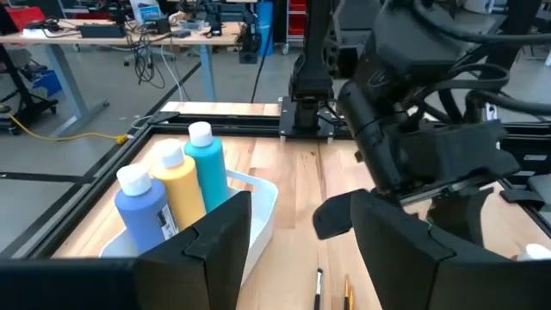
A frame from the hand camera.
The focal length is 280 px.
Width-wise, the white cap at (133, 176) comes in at 2.7 centimeters.
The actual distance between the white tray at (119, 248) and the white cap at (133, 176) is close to 10.3 centimeters.
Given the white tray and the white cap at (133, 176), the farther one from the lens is the white tray.
